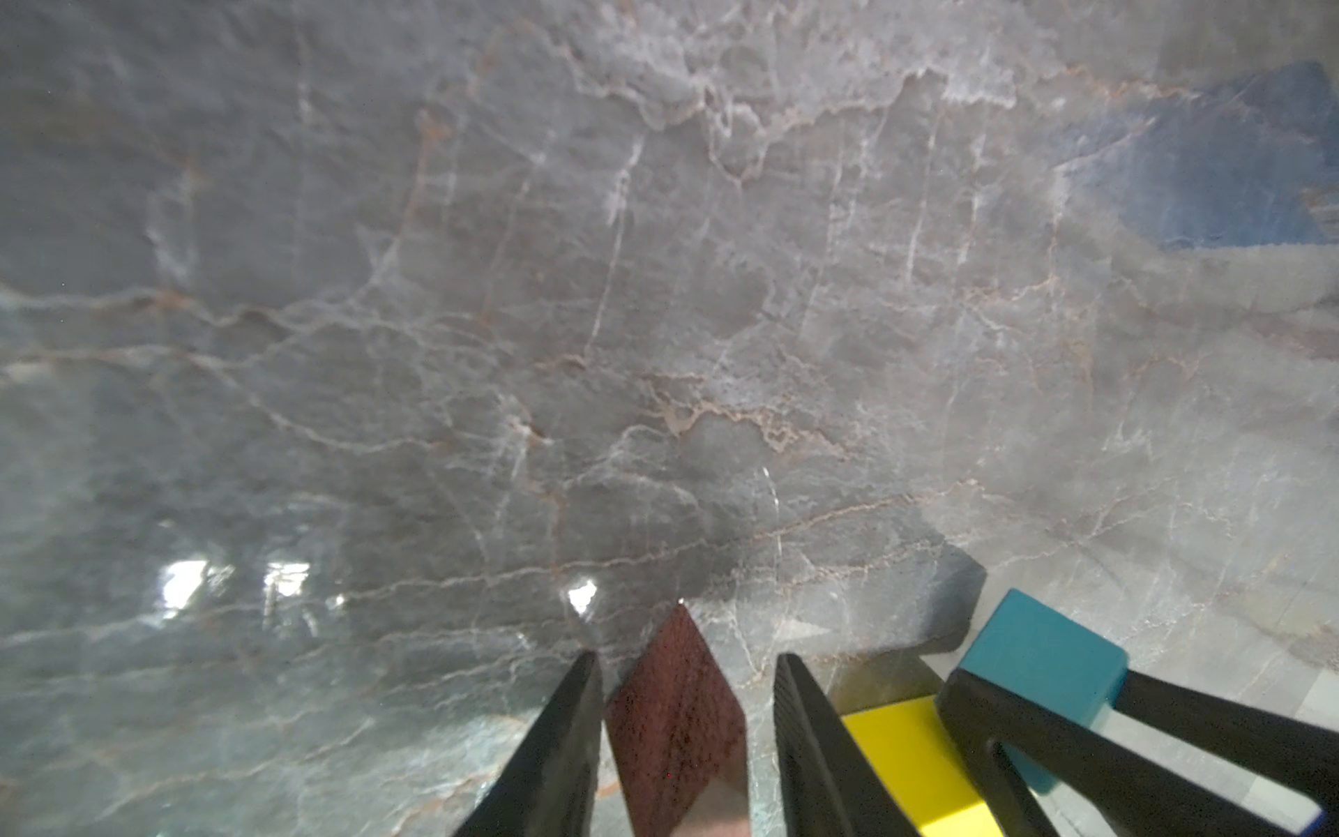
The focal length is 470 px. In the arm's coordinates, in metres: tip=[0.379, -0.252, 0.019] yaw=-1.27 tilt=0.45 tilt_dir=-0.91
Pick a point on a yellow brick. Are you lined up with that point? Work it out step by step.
Yellow brick: at (904, 742)
Spot straight below the gripper: (681, 680)
Gap right in the image: about 0.060 m
Gap up in the image: about -0.037 m
Image right, in the arm's axes = (cos(yaw), sin(yaw)) = (cos(-1.27), sin(-1.27)) = (0.296, -0.955)
Image up, in the arm's axes = (-sin(yaw), cos(yaw)) = (0.955, 0.296)
Move = gap right * image right + gap up * image up = 0.060 * (0.296, -0.955) + (-0.037) * (0.955, 0.296) = (-0.018, -0.068) m
Goal = tip + move = (0.379, -0.252) + (-0.018, -0.068) = (0.361, -0.320) m
Length of the move = sqrt((-0.018)^2 + (-0.068)^2) = 0.070 m
Lined up (within 0.02 m)? 0.070 >= 0.02, so no
